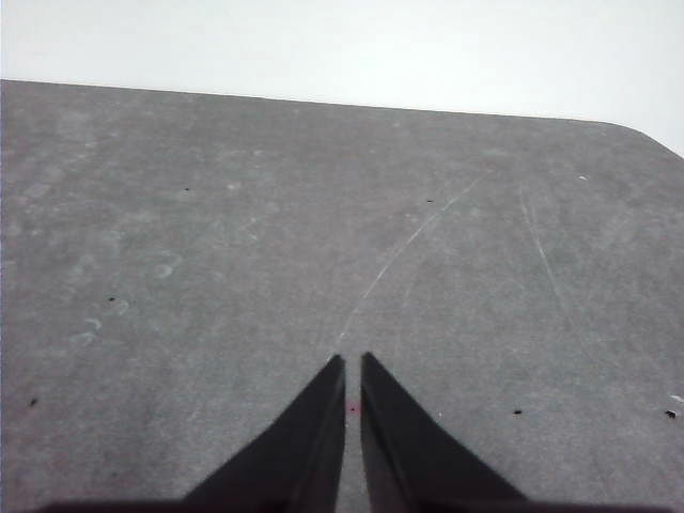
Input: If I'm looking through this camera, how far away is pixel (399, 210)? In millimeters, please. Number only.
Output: 452
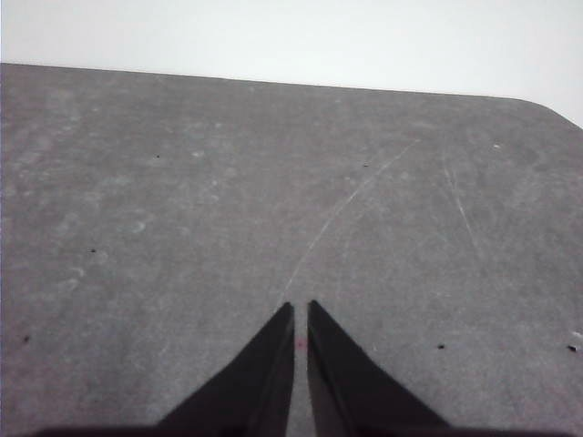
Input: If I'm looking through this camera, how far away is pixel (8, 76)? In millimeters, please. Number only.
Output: 598
